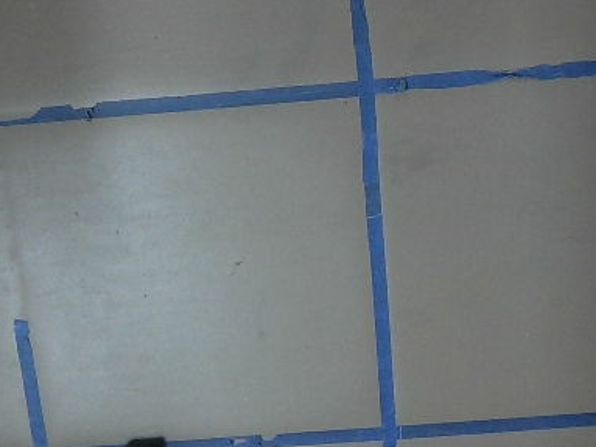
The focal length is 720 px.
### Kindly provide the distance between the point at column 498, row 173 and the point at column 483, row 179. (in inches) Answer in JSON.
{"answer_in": 0.4}

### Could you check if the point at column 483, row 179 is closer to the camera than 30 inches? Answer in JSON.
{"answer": true}

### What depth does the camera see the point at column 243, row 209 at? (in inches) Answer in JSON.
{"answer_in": 19.0}

